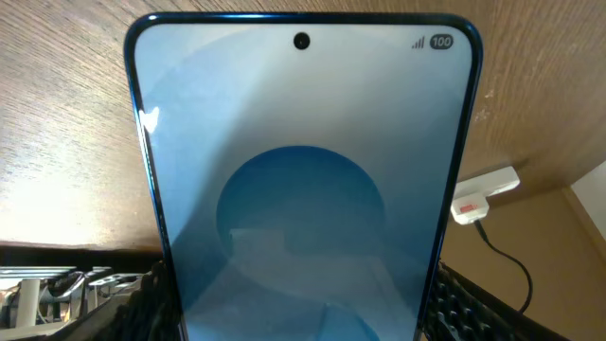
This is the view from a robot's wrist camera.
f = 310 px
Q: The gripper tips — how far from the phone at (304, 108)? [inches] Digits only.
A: 2.1
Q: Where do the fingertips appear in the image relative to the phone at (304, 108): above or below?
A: below
